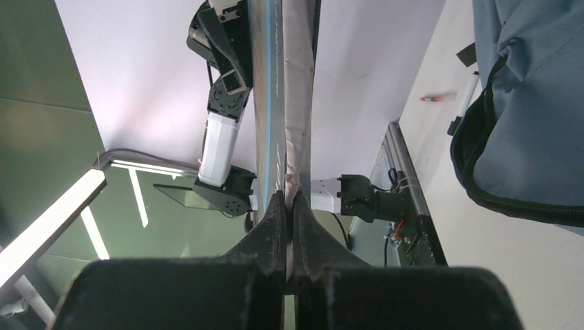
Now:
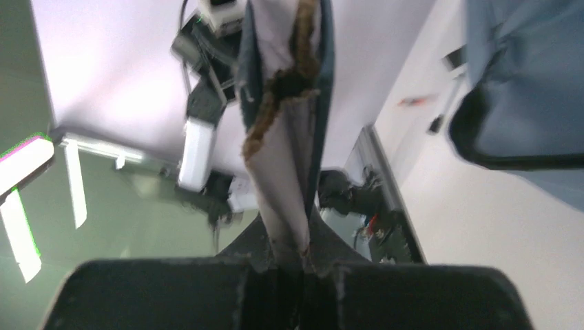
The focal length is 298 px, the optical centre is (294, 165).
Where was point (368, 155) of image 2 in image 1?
[393, 154]
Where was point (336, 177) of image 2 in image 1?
[361, 182]
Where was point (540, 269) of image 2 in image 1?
[561, 296]
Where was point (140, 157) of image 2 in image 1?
[179, 170]
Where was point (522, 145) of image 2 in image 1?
[507, 180]
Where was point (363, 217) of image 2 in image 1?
[392, 222]
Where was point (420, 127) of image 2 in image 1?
[442, 127]
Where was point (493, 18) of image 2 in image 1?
[497, 15]
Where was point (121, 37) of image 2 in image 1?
[148, 65]
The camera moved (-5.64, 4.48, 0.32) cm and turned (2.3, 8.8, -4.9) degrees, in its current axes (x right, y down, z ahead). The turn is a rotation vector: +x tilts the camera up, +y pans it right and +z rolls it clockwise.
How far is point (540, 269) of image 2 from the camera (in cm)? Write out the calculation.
Same point in image 1: (561, 296)
Lens distortion: small
Corrected for the turn = (561, 296) rotated by (-2.3, -8.8, 4.9) degrees = (481, 314)
Disparity in x = 481 - 540 = -59 px
Pixels from centre = 481 - 294 = 187 px
Depth = (focal length * move right - pixels from centre * move ahead) / disparity = (298 * (-5.64) - 187 * 0.32) / (-59) = (-1680.72 - 59.84) / (-59) = -1740.56 / (-59) = 29.5 cm
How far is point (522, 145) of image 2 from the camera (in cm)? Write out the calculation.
Same point in image 1: (507, 180)
Lens distortion: small
Corrected for the turn = (507, 180) rotated by (-2.3, -8.8, 4.9) degrees = (443, 205)
Disparity in x = 443 - 522 = -79 px
Pixels from centre = 443 - 294 = 149 px
Depth = (focal length * move right - pixels from centre * move ahead) / disparity = (298 * (-5.64) - 149 * 0.32) / (-79) = (-1680.72 - 47.68) / (-79) = -1728.4 / (-79) = 21.9 cm
